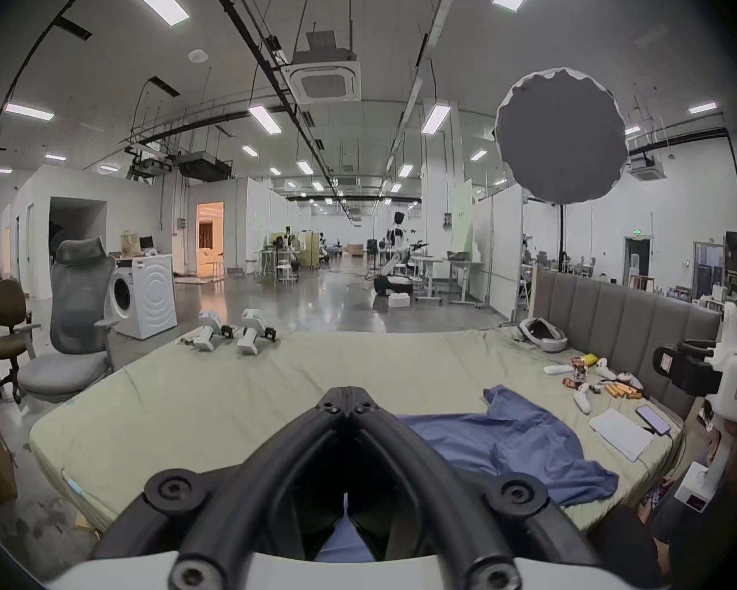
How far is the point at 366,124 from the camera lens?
258.65 inches

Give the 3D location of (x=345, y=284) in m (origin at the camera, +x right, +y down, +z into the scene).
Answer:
(-0.546, -0.250, 5.789)

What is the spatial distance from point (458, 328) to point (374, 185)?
626.6 cm

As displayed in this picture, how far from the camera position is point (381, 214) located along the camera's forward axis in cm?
748.2

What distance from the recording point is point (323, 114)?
20.323ft

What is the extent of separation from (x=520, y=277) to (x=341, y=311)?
2552mm

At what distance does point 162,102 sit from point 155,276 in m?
6.235

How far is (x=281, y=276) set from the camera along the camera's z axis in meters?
6.131

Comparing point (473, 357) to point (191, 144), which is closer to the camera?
point (473, 357)

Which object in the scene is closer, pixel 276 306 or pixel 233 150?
pixel 276 306

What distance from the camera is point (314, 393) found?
719 mm

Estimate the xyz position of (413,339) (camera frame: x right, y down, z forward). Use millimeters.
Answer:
(225, 222, 1235)

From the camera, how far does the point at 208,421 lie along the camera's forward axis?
515 millimetres

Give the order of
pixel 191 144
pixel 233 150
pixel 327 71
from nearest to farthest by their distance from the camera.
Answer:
pixel 327 71 → pixel 191 144 → pixel 233 150

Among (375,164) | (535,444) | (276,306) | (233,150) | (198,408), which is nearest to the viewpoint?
(535,444)

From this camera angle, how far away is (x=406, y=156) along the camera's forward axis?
6935mm

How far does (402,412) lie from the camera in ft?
2.117

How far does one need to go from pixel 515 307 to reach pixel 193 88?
8.097 meters

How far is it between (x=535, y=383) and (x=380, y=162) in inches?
325.99

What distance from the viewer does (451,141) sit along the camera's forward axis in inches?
230.18

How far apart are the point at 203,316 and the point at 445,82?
6.860 metres

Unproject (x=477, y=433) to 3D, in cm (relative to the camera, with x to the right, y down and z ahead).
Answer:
(28.5, 35.4, 54.2)

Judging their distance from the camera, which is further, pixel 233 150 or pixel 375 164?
pixel 375 164
